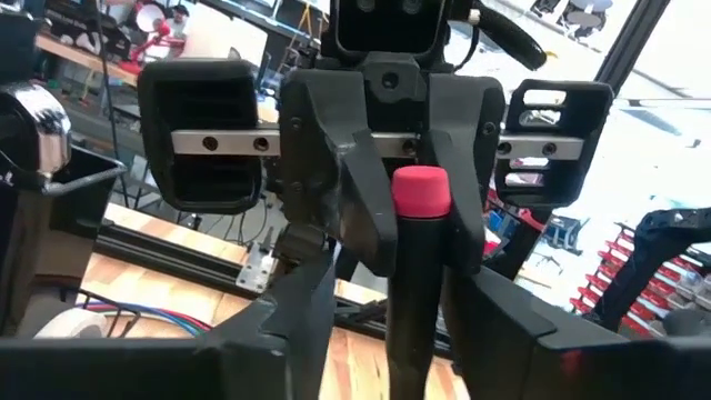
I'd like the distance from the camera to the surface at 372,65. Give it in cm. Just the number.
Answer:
15.2
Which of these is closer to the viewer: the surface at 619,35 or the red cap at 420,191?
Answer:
red cap at 420,191
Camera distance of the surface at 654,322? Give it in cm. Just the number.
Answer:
288.7
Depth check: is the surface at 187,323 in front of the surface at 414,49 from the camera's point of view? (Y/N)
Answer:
N.
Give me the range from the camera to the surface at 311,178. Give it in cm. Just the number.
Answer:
13.6
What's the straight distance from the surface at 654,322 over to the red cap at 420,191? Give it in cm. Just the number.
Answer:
380.9
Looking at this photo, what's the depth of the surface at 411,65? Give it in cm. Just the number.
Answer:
15.2
